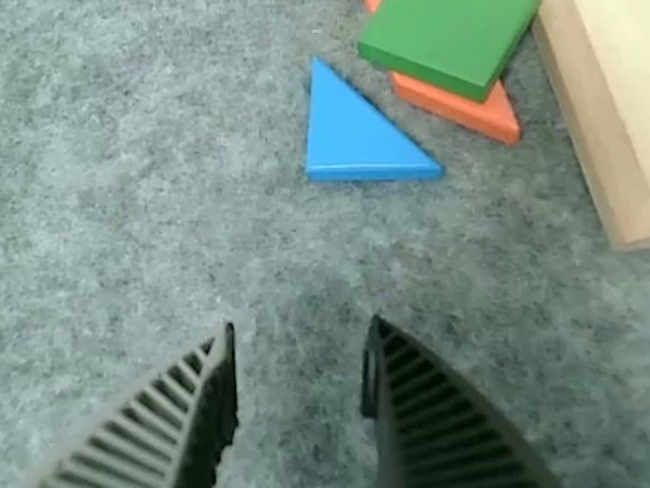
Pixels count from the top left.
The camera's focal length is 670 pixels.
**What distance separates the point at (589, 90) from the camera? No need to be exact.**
About 15 centimetres

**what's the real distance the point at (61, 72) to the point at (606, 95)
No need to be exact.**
About 14 centimetres

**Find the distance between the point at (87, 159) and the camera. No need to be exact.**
About 17 centimetres

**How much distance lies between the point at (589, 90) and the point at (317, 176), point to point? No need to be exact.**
About 6 centimetres

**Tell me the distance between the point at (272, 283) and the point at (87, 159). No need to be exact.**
About 6 centimetres

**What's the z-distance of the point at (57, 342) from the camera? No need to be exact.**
About 15 centimetres

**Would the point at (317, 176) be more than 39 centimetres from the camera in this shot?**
Nope

